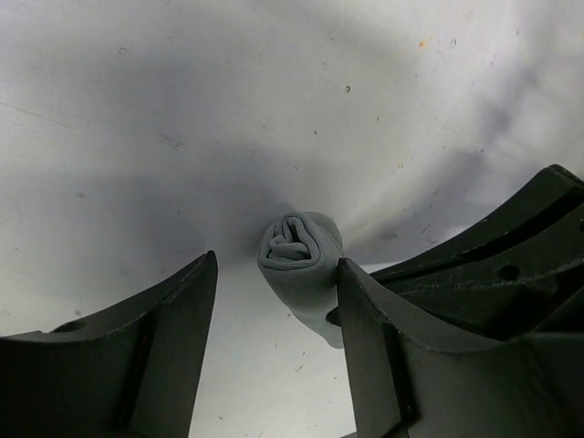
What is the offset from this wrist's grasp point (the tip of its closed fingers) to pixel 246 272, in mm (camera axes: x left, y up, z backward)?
(15, -7, -25)

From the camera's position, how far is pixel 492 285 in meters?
0.148

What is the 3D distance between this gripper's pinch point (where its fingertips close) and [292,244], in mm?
11

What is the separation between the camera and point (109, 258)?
135 millimetres

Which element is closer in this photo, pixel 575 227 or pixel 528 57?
pixel 575 227

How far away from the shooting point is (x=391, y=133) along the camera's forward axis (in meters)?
0.178

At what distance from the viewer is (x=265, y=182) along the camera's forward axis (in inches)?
6.07

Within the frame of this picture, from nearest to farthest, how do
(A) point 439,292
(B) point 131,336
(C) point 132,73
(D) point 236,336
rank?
(B) point 131,336
(C) point 132,73
(A) point 439,292
(D) point 236,336

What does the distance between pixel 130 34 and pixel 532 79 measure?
0.228 meters

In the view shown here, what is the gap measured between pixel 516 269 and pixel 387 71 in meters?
0.101

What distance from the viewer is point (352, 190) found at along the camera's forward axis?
0.184 metres

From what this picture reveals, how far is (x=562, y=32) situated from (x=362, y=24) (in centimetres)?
15.2

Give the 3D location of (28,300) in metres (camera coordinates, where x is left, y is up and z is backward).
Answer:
(0.094, -0.029, -0.127)

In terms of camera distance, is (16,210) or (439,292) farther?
(439,292)

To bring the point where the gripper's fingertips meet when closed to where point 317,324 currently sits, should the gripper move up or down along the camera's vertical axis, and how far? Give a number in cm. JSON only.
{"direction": "down", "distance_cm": 3.2}

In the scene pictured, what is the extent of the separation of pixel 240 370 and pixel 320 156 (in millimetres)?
133

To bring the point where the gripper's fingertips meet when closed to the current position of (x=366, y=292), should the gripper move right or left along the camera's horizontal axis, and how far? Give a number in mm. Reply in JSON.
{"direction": "right", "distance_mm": 28}

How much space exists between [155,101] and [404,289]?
12.7cm

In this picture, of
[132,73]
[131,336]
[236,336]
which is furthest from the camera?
[236,336]

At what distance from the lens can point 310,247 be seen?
0.151m

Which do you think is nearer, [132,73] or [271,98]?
[132,73]

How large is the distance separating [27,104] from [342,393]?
0.284m

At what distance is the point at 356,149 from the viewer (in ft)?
0.562

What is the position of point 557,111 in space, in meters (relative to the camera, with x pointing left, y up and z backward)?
(-0.189, 0.078, -0.250)

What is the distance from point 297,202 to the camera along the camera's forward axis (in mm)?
169

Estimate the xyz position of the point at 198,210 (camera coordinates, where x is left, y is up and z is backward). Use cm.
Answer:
(3.7, 0.4, -14.4)

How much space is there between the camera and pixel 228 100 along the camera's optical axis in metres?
0.129
